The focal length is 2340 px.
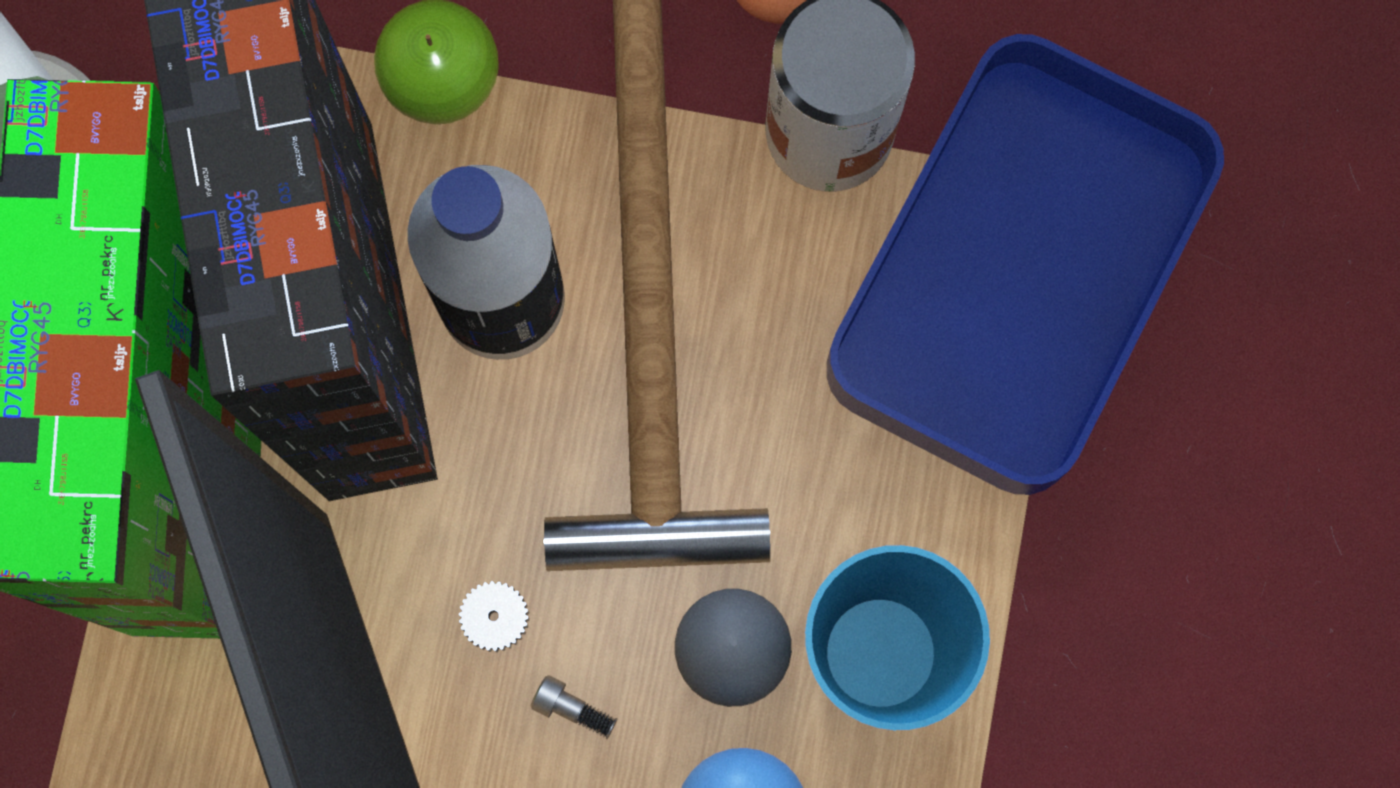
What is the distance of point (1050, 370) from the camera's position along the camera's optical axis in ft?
3.86

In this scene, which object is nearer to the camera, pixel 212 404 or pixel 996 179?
pixel 212 404

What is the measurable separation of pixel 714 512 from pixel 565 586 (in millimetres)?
84

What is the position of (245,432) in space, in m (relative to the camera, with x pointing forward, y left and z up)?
(1.130, 0.220, -0.019)

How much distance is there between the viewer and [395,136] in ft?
3.94

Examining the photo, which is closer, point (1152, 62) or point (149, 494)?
point (149, 494)

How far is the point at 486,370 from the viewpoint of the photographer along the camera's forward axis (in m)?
1.18

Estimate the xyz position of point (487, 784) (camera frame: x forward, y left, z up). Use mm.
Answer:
(1142, 104, -191)

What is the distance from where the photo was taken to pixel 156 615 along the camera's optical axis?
1.03 meters

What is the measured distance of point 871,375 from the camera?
117.7 centimetres

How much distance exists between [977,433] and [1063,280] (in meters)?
0.09

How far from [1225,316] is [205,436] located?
1.968 ft

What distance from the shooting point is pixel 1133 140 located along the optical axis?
3.937ft

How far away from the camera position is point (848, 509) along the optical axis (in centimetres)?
116.8

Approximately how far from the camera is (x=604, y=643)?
115.5 centimetres

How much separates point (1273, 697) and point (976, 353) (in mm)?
224
